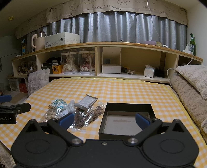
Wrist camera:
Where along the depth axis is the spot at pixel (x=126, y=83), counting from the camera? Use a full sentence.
The spot at pixel (x=126, y=83) is at a depth of 28.3 inches.
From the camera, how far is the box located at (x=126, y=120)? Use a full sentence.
The box located at (x=126, y=120) sits 15.7 inches from the camera.
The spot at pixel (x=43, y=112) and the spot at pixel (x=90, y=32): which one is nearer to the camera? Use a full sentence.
Between the spot at pixel (x=43, y=112) and the spot at pixel (x=90, y=32), the one more in the foreground is the spot at pixel (x=43, y=112).
